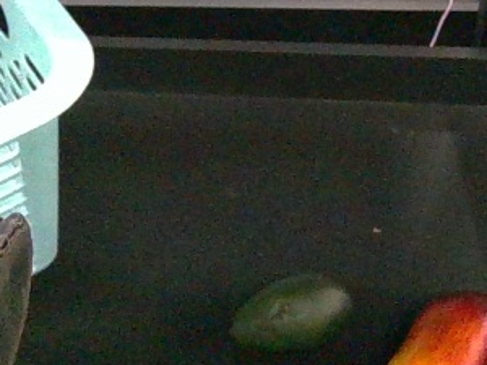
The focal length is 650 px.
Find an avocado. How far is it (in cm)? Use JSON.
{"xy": [291, 313], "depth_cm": 50.3}
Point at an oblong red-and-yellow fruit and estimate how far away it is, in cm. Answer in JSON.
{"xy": [445, 352], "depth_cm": 46.6}
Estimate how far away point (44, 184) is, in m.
0.297
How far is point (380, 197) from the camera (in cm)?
67.5
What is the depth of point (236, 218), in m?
0.650
